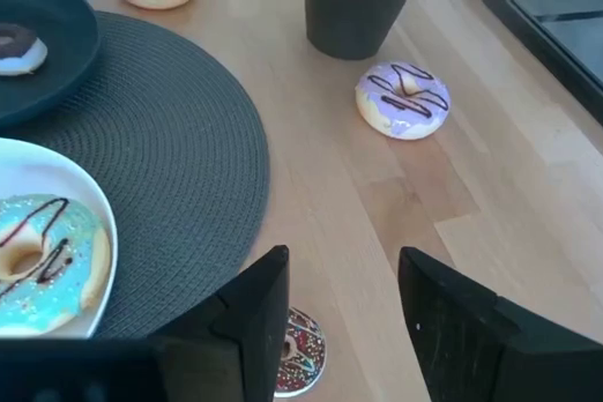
(1) Sweeping the tiny sprinkled donut at pixel x=297, y=347 farther from the pink-purple iced donut at pixel x=404, y=98: fingers go on which side of the tiny sprinkled donut at pixel x=297, y=347, right or left, in the camera view?
Solution: Right
(2) If you swept your eyes up from the bottom edge of the picture, which of the small chocolate-topped donut at pixel x=7, y=46 or the tiny sprinkled donut at pixel x=297, y=347 would you come to first?
Solution: The tiny sprinkled donut
(3) Should the camera swing right or left to carry the small chocolate-topped donut at pixel x=7, y=46 away from the centre of the view?
Solution: Right
(4) Which of the pink-purple iced donut at pixel x=404, y=98 or the tiny sprinkled donut at pixel x=297, y=347 could a straight wire from the camera reach using the shorter length?
Solution: The tiny sprinkled donut
(5) Flicking between left and right images of a stereo camera here, which would appear to jump more: the pink-purple iced donut at pixel x=404, y=98 or the tiny sprinkled donut at pixel x=297, y=347?
Solution: The tiny sprinkled donut
(6) Ranking the objects by how close they appear to the image's bottom edge, closest first, does the small chocolate-topped donut at pixel x=7, y=46 rank above the tiny sprinkled donut at pixel x=297, y=347?
Solution: No
